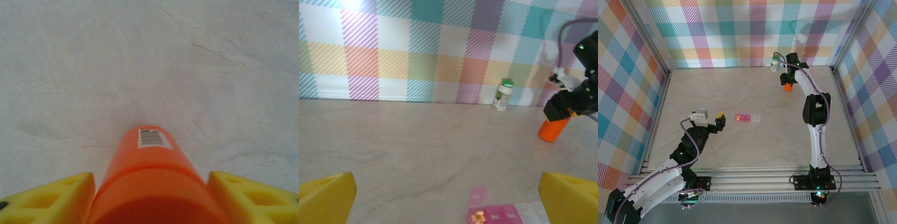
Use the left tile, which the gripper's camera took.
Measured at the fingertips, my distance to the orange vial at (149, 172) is 0.9 in.
